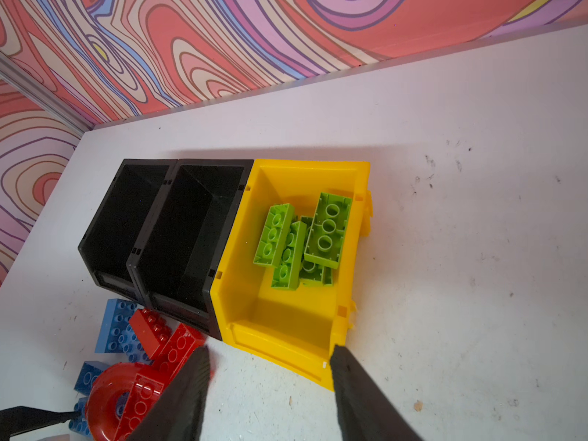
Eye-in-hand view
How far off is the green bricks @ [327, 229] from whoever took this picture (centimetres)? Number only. 24.9
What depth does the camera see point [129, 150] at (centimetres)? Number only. 51.7
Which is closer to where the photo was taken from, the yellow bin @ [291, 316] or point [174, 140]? yellow bin @ [291, 316]
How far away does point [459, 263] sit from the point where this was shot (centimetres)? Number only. 25.1
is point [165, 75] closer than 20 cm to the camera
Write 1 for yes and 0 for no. 0
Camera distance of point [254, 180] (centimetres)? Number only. 26.7
